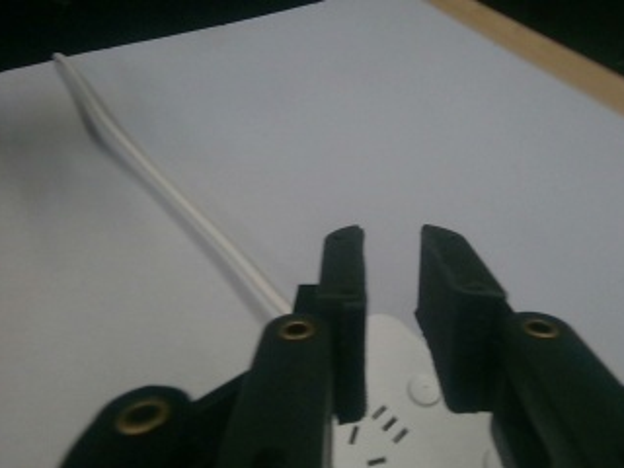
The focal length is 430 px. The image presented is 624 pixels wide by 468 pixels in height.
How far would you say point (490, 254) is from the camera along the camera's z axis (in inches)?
10.72

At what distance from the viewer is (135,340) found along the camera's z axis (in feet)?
0.802

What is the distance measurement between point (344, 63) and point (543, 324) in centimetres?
42.2

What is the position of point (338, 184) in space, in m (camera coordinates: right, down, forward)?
(0.021, -0.038, 0.323)

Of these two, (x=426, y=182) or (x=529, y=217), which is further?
(x=426, y=182)

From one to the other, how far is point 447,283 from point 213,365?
184 mm

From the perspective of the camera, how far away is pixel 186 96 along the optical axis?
0.408 meters

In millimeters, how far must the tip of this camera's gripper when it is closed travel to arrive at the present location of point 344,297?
38

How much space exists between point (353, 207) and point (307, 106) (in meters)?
0.136

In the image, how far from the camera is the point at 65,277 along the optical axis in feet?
0.902

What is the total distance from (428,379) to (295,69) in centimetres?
35.0

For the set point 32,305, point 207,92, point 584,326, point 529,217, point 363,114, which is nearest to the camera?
point 584,326

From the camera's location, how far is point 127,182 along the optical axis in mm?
332

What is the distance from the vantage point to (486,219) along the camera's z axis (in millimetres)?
293

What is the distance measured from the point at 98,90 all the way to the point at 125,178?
0.465 ft

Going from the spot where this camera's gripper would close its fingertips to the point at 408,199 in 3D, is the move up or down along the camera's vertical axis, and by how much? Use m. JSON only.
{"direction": "up", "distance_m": 0.032}

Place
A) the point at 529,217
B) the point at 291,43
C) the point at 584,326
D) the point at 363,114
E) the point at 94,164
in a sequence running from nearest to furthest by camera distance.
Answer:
the point at 584,326
the point at 529,217
the point at 94,164
the point at 363,114
the point at 291,43

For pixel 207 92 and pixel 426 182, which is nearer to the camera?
pixel 426 182

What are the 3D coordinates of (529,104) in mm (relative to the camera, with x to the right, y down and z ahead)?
(206, -123, 384)

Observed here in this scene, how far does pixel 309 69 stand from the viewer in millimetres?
436

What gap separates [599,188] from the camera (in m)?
0.308

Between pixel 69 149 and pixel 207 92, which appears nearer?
pixel 69 149

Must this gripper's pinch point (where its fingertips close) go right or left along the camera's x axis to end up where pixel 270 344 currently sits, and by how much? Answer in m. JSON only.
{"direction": "left", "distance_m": 0.024}

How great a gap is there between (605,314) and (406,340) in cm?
13.5

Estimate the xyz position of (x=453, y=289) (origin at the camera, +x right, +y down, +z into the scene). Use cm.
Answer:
(2.6, 1.0, 7.5)

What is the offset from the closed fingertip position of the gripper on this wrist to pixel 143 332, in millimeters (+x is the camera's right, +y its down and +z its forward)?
(-113, 49, 137)

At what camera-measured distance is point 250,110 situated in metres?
0.391
